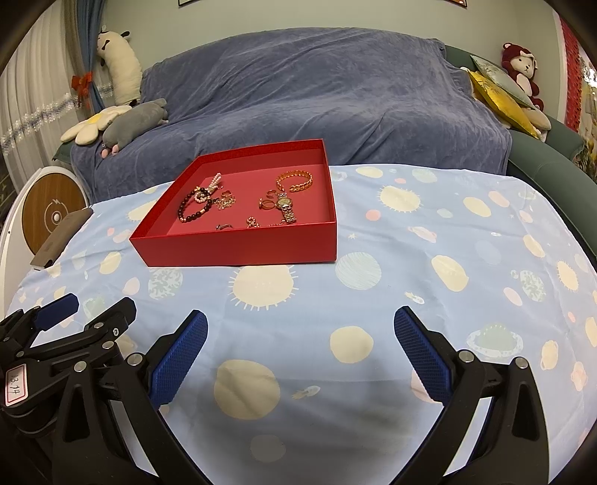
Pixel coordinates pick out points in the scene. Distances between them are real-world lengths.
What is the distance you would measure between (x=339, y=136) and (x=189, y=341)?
31.58 inches

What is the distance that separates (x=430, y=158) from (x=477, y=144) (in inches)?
10.65

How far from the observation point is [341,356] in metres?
0.163

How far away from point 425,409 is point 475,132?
3.423 ft

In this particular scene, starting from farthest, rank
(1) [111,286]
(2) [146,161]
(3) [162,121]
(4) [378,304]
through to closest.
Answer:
(3) [162,121] > (2) [146,161] > (1) [111,286] > (4) [378,304]

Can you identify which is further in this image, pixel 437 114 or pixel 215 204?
pixel 437 114

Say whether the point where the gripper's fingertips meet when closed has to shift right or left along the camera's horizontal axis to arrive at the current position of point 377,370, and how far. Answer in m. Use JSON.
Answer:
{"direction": "right", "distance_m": 0.060}

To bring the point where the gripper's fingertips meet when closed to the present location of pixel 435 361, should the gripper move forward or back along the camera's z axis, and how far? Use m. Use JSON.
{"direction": "back", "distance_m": 0.068}

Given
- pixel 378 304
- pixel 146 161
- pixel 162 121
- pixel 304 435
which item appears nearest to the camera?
pixel 304 435

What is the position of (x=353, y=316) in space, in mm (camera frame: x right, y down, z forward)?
(48, 64, 190)

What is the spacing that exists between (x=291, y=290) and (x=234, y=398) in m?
0.113

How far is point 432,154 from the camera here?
72.9 centimetres

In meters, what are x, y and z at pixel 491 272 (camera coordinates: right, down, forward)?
(0.224, 0.035, 0.196)

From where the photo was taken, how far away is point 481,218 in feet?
0.864

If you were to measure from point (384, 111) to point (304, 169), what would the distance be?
2.026ft

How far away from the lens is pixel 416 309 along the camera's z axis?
18.4 cm

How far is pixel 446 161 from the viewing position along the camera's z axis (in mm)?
731

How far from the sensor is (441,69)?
882 millimetres

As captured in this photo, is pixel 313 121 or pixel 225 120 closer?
pixel 313 121

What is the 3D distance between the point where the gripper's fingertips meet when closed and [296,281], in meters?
0.095

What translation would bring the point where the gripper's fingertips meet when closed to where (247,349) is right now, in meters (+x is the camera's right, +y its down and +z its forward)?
(-0.044, 0.052, 0.045)

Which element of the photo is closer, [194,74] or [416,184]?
[416,184]

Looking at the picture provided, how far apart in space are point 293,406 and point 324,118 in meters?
0.831

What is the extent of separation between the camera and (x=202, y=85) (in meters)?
1.043

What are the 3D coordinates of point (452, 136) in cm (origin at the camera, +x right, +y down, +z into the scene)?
(61.1, -42.1, 69.3)

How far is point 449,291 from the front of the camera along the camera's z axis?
0.189 metres

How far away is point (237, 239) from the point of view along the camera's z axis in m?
0.216
